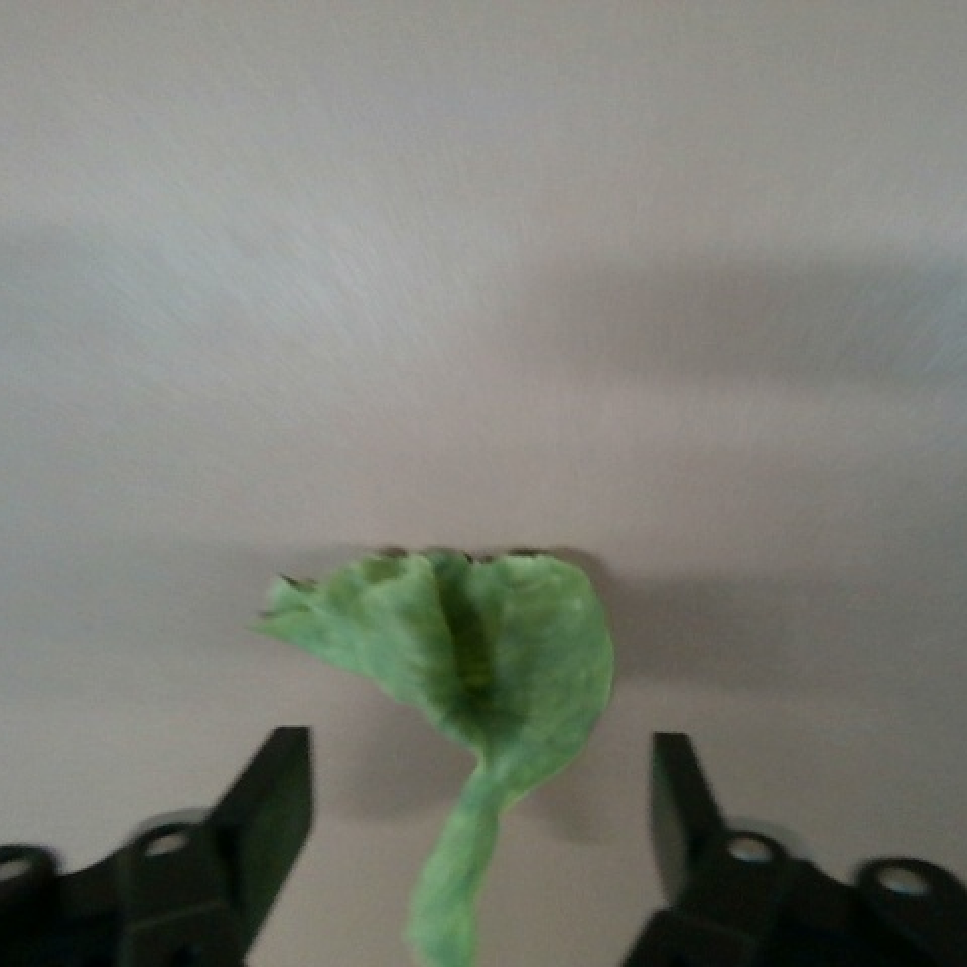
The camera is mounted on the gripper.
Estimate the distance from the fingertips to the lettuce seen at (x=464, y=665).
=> 45 millimeters.
